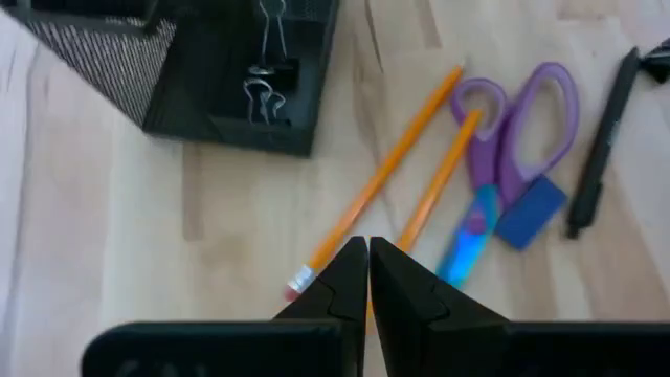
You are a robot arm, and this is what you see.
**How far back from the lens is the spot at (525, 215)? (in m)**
0.193 meters

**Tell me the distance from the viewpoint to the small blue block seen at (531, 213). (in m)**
0.193 meters

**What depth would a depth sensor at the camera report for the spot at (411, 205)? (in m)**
0.200 meters

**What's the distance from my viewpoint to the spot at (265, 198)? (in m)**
0.202 meters

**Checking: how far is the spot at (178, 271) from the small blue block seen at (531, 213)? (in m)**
0.203 meters

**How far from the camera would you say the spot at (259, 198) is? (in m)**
0.202 meters

